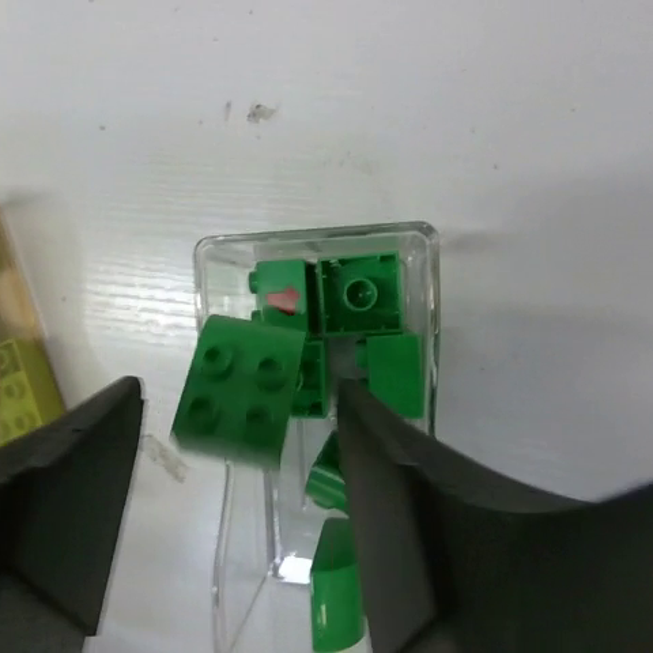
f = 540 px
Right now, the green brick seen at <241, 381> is 0.7 in from the gripper tips.
